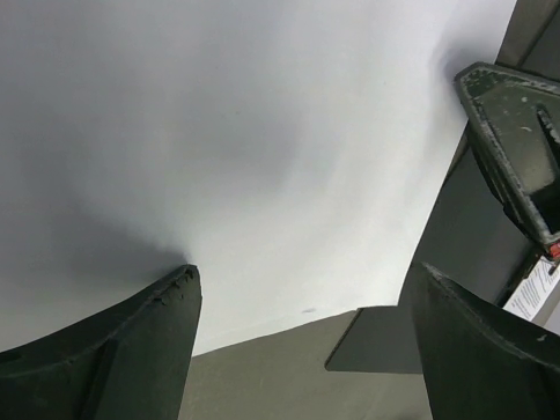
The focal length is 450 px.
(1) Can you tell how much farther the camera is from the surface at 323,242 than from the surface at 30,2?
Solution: 104 mm.
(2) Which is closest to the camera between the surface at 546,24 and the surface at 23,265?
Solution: The surface at 23,265.
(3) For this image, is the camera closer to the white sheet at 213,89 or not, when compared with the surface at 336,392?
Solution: Yes.
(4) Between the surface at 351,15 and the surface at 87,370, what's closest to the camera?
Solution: The surface at 87,370.
